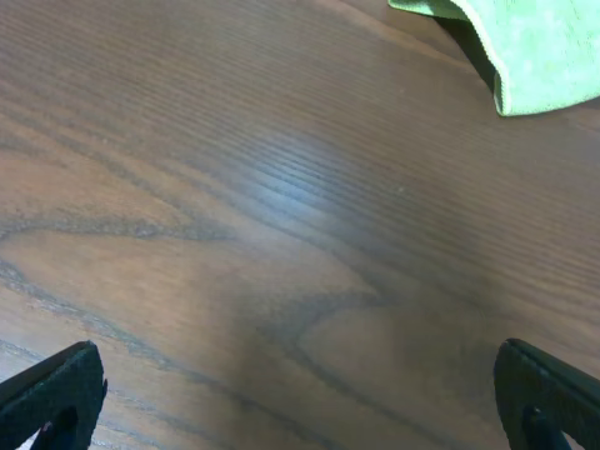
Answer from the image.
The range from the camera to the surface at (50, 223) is 18.1 cm.
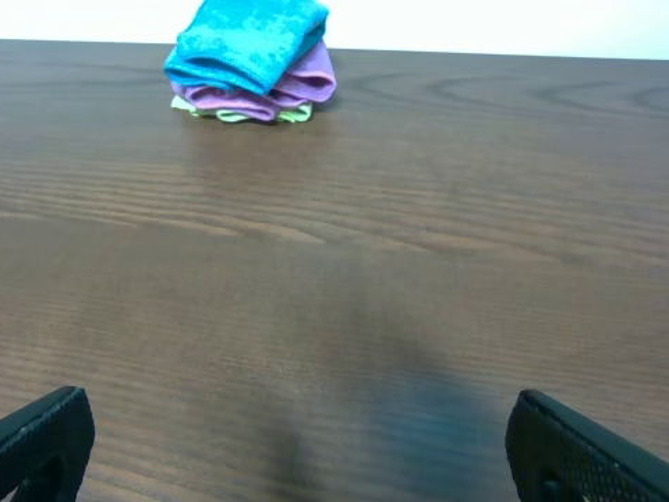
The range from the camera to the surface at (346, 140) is 41.8 cm.
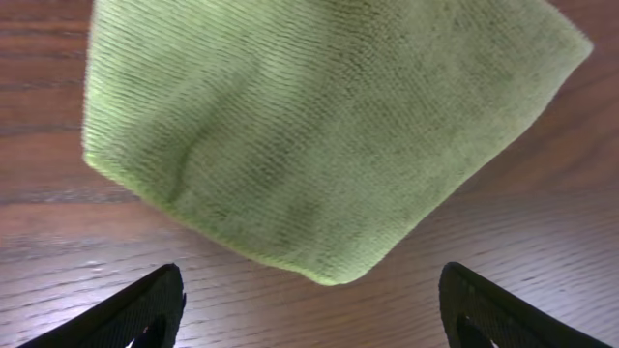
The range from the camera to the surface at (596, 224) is 19.8 cm.
